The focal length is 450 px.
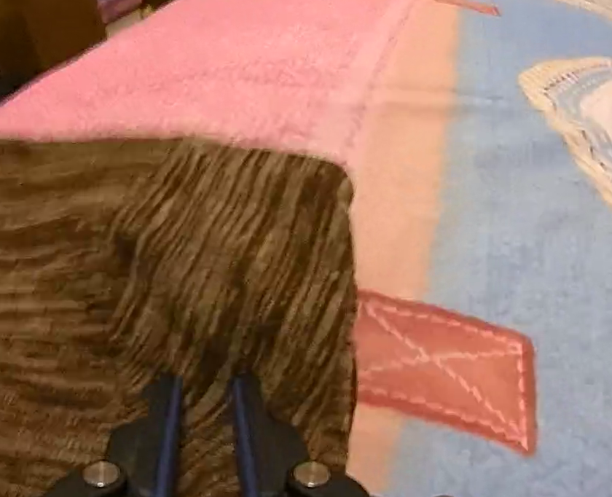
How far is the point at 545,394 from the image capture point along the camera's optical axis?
0.365ft

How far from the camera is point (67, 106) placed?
9.07 inches

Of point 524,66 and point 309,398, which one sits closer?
point 309,398

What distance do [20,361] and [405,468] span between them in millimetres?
108

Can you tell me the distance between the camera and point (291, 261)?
0.12 metres

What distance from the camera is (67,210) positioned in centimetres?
13.1

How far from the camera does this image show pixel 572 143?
0.20 m

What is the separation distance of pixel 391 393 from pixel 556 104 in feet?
0.71

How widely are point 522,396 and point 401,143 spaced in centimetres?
11.7

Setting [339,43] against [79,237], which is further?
[339,43]

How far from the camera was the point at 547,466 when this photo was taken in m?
0.10

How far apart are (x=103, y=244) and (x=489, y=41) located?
1.052 ft

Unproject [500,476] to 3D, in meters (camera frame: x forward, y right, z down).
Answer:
(0.096, 0.053, 0.056)

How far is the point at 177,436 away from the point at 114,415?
0.02 meters

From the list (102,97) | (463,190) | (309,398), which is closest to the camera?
(309,398)

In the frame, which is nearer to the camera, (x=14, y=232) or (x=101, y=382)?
(x=101, y=382)

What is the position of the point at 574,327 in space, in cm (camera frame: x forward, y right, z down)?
(12.5, 8.9, 2.3)

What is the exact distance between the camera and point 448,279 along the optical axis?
0.14 m

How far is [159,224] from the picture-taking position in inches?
4.84

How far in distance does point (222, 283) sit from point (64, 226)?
0.06 metres

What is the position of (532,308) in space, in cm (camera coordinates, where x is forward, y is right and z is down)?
(13.2, 7.5, 1.8)

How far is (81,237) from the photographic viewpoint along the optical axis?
125mm

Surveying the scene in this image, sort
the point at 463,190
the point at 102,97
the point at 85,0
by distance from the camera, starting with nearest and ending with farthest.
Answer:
the point at 463,190 < the point at 102,97 < the point at 85,0
